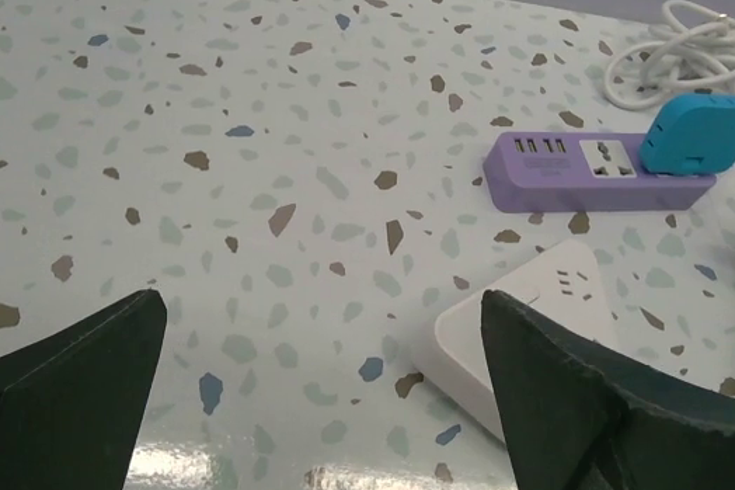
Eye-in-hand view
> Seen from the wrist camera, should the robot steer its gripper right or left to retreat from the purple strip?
left
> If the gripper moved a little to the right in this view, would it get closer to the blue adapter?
yes
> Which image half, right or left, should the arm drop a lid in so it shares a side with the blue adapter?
right
